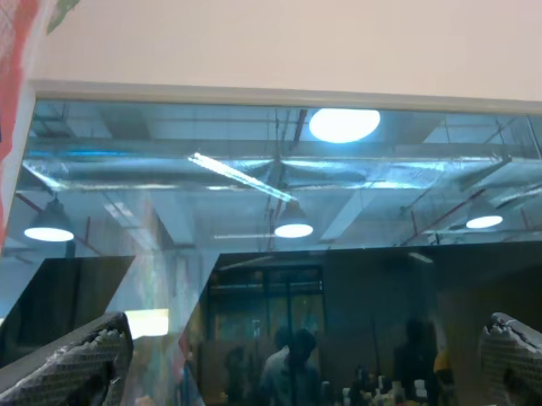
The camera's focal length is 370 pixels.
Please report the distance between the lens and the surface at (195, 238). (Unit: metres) 0.978 m
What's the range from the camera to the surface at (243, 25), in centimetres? 113.0 cm
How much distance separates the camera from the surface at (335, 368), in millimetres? 882 mm
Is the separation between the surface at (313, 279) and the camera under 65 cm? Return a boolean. false
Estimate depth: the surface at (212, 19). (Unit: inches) 44.5 in
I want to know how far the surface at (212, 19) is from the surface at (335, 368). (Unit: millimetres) 1048 mm
